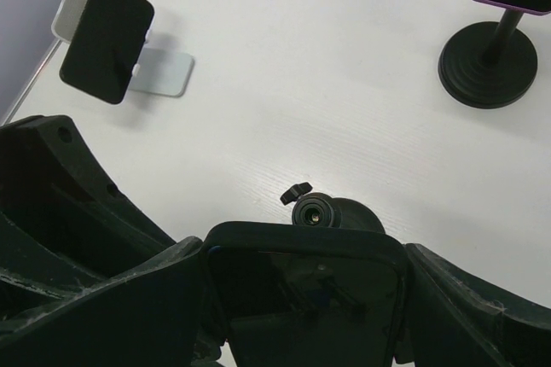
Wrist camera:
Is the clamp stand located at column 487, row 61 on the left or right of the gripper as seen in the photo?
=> right
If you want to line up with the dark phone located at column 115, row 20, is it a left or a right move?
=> left
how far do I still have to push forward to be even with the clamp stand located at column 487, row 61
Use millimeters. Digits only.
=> 327
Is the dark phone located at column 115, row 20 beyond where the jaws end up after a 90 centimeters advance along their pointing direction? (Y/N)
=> N
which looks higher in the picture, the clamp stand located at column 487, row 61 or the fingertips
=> the clamp stand located at column 487, row 61
